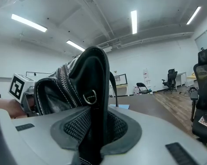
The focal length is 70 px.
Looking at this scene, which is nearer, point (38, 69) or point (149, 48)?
point (38, 69)

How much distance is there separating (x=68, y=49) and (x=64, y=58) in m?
0.65

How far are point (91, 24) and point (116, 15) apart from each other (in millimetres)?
1232

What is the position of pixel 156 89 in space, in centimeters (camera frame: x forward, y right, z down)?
(314.8, 284.9, 45.2)

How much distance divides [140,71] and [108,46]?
2297 mm

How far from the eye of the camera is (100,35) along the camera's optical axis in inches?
123.79

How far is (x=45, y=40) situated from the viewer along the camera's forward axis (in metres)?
2.21

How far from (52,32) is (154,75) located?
5526 mm

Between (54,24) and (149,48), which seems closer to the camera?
(54,24)

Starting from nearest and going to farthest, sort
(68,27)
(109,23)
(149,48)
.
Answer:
(68,27)
(109,23)
(149,48)

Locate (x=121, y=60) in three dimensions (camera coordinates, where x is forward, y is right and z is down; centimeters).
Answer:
(385.1, 110.8, -135.9)

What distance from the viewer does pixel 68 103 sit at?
0.361 ft

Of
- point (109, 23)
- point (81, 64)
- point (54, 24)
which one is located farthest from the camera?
point (109, 23)

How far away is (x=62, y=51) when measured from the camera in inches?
134.39

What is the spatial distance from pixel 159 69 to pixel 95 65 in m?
4.30

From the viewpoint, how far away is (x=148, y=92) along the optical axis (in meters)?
2.33

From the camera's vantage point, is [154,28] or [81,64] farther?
[154,28]

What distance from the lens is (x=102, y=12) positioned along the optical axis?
165.7 centimetres

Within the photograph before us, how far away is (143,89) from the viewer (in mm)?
3021

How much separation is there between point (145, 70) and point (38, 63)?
5.58 metres

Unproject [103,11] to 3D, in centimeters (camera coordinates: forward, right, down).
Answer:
(172.4, 7.3, -277.7)

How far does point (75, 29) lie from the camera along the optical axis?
7.525 ft

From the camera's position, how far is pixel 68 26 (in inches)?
79.39
